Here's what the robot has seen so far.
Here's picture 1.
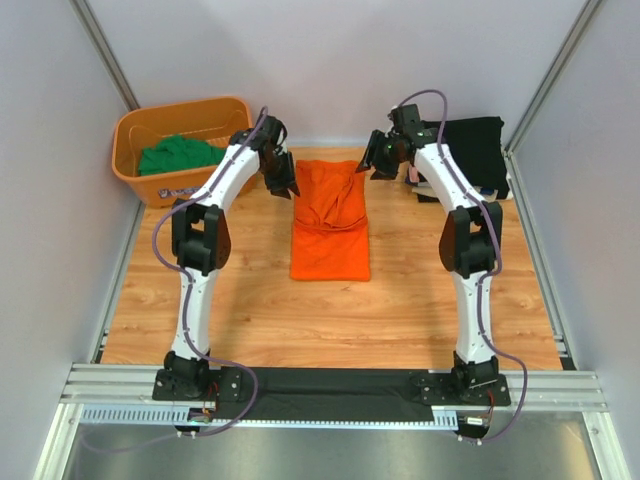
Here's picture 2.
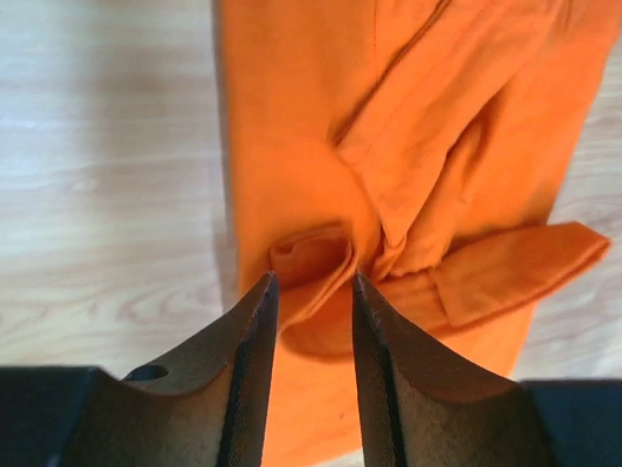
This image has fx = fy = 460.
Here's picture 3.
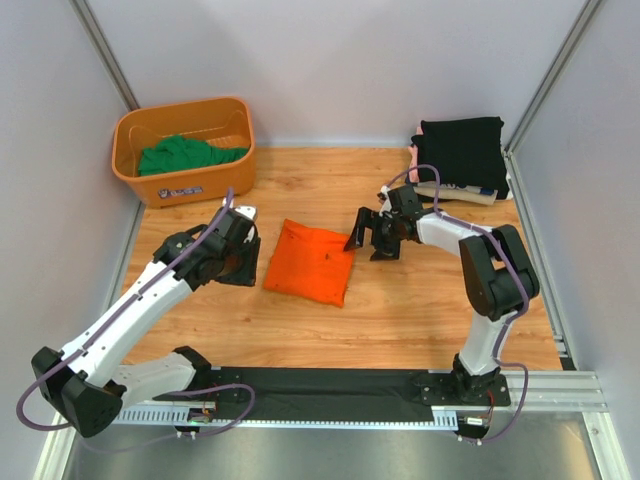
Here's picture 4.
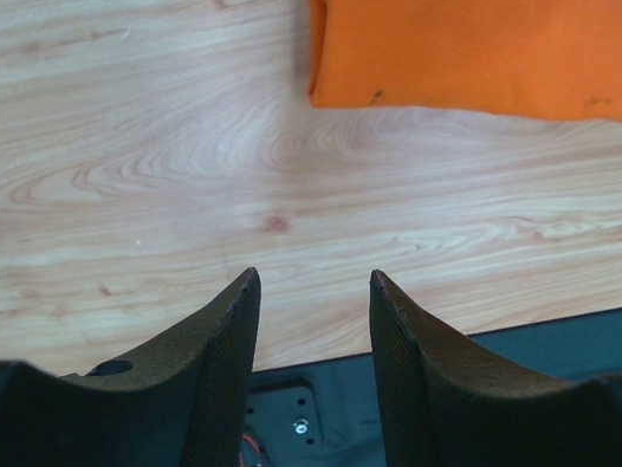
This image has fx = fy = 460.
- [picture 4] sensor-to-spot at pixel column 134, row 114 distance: 0.283 m
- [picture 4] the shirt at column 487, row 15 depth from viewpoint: 0.249 m
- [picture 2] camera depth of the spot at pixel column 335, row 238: 0.224 m
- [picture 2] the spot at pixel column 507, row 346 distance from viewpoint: 0.330 m
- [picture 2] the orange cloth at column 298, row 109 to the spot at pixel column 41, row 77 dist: 0.094 m
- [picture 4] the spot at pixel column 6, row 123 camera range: 0.282 m
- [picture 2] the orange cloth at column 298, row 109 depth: 0.189 m
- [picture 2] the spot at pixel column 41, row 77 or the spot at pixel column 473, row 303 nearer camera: The spot at pixel column 41, row 77
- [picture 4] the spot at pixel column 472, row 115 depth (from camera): 0.293 m
